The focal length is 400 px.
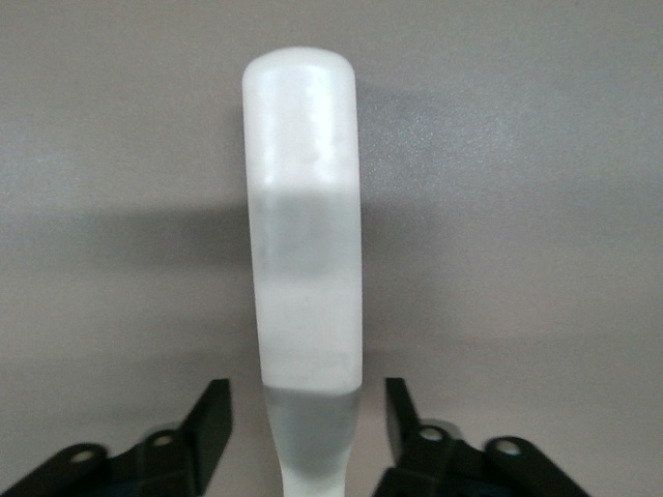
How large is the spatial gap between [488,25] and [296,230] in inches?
4.83

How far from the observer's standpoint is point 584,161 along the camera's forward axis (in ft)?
0.574

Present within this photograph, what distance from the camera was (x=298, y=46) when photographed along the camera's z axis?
17.1cm

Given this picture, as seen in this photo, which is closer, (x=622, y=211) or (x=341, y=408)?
(x=341, y=408)

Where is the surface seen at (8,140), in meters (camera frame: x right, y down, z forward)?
(-0.149, -0.050, 0.182)

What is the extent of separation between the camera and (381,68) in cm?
17.2

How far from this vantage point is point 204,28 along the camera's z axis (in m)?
0.171

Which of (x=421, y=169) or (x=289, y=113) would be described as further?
(x=421, y=169)

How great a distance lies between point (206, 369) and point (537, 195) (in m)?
0.175

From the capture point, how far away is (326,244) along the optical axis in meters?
0.134

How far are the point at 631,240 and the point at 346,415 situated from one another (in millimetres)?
149

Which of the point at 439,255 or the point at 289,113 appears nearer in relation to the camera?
the point at 289,113

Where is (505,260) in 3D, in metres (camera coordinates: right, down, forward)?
(0.078, 0.005, 0.183)

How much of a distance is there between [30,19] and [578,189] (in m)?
0.252

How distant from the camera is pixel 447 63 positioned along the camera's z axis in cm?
17.0

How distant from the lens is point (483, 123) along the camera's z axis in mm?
174

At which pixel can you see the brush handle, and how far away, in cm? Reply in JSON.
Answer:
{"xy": [303, 280], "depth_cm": 13.5}

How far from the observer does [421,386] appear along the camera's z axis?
194 millimetres
